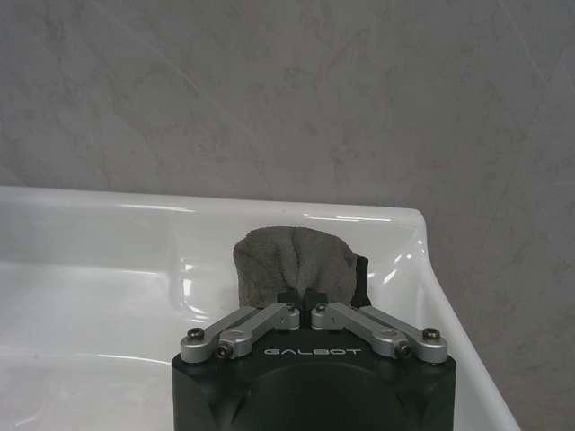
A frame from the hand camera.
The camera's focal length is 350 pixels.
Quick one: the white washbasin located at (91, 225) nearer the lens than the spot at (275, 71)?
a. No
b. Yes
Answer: a
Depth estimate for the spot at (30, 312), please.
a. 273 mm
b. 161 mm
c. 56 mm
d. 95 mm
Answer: a
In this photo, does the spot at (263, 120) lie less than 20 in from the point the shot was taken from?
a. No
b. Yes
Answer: b
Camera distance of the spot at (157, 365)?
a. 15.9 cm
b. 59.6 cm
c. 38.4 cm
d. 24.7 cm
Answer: d
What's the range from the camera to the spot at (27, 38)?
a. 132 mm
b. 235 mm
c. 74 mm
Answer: b
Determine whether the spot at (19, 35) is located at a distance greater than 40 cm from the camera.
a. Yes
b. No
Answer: b
